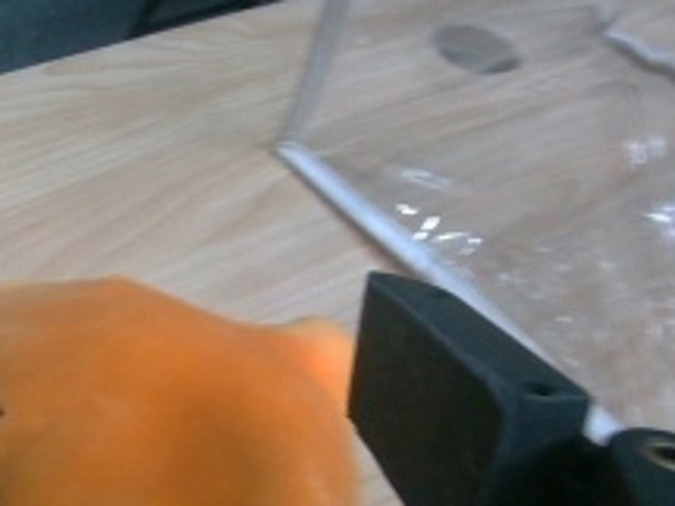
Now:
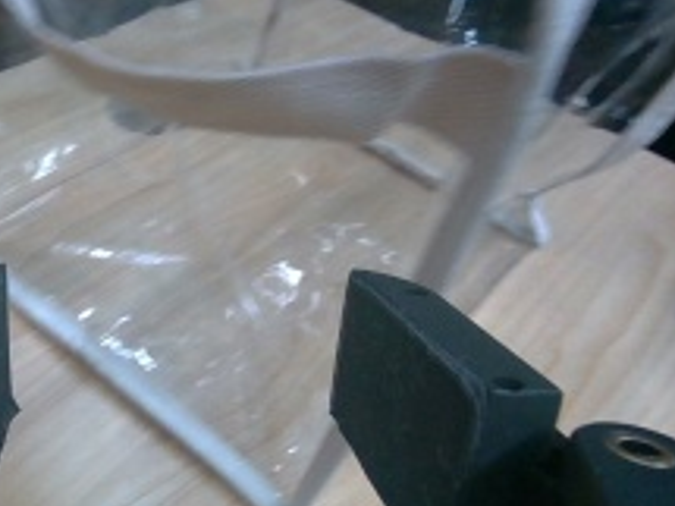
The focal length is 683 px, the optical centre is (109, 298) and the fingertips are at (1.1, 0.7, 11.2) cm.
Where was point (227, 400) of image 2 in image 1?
[596, 338]
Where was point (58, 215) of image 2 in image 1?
[391, 137]
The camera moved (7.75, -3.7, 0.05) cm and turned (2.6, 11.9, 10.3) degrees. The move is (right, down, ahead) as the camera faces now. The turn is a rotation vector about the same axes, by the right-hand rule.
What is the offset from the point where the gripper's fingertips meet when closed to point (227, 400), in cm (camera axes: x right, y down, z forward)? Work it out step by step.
In image 1: (596, 338)
Lens distortion: small
With the camera's turn undone = (596, 338) rotated by (-2.6, -11.9, -10.3) degrees = (410, 297)
Parallax in x = 410 − 227 = 183 px
Pixels from centre = 410 − 109 = 301 px
Depth = (focal length × move right − pixels from centre × move ahead) ÷ parallax = (683 × 7.75 − 301 × 0.05) ÷ 183 = (5293.25 − 15.05) ÷ 183 = 5278.2 ÷ 183 = 28.8 cm
Right of the camera = (x − centre x) × depth ÷ focal length = (227 − 109) × 28.8 ÷ 683 = 5.0 cm
Down from the camera = (y − centre y) × depth ÷ focal length = (400 − 298) × 28.8 ÷ 683 = 4.3 cm
From the fingertips = (right, down, depth) − fingertips = (5.0, 4.3, 28.8) − (1.1, 0.7, 11.2) = (3.9, 3.6, 17.6) cm
Is that point where the fingertips would close? no
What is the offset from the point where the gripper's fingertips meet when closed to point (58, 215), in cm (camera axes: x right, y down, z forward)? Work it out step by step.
In image 1: (391, 137)
Lens distortion: small
With the camera's turn undone = (391, 137) rotated by (-2.6, -11.9, -10.3) degrees = (207, 145)
Parallax in x = 207 − 58 = 149 px
Pixels from centre = 207 − 109 = 98 px
Depth = (focal length × move right − pixels from centre × move ahead) ÷ parallax = (683 × 7.75 − 98 × 0.05) ÷ 149 = (5293.25 − 4.9) ÷ 149 = 5288.35 ÷ 149 = 35.5 cm
Right of the camera = (x − centre x) × depth ÷ focal length = (58 − 109) × 35.5 ÷ 683 = -2.7 cm
Down from the camera = (y − centre y) × depth ÷ focal length = (215 − 298) × 35.5 ÷ 683 = -4.3 cm
From the fingertips = (right, down, depth) − fingertips = (-2.7, -4.3, 35.5) − (1.1, 0.7, 11.2) = (-3.8, -5.0, 24.3) cm
Is that point where the fingertips would close? no
